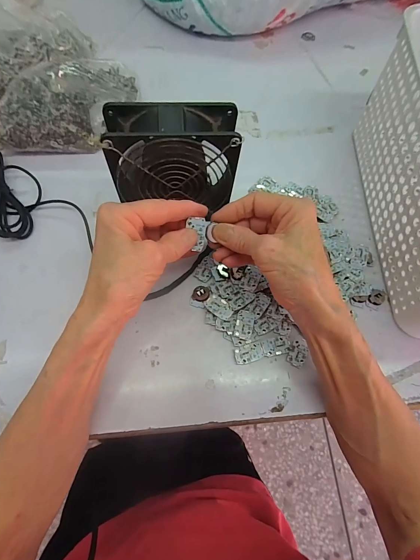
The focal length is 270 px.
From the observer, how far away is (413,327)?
0.937ft

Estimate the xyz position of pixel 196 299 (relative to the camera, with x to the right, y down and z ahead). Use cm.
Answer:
(-1.5, 2.2, 29.2)

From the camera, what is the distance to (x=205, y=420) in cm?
24.8

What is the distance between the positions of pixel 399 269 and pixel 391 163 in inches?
4.51

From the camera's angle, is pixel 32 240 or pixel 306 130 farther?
pixel 306 130

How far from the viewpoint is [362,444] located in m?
0.229

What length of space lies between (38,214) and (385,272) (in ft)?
1.347

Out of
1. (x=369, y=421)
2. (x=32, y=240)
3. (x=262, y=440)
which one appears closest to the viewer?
(x=369, y=421)

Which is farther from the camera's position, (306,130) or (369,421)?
(306,130)

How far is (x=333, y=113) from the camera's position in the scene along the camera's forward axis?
0.440m

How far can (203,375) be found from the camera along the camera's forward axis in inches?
10.43

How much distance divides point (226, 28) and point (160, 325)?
48.6 cm

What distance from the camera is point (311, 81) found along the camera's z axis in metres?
0.471

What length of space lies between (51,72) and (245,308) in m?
0.372

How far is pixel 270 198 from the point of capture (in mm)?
232

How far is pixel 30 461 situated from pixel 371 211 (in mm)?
430

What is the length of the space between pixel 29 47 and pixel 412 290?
1.662 feet

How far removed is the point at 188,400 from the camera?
0.255 meters

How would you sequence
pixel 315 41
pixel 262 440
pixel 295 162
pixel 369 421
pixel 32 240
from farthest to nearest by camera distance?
pixel 262 440, pixel 315 41, pixel 295 162, pixel 32 240, pixel 369 421

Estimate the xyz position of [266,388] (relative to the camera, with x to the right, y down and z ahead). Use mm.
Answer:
(55, 110, 265)

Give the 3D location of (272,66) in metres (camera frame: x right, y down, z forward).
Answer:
(0.101, -0.349, 0.475)

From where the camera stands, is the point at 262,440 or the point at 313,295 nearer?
the point at 313,295

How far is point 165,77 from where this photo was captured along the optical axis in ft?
1.397
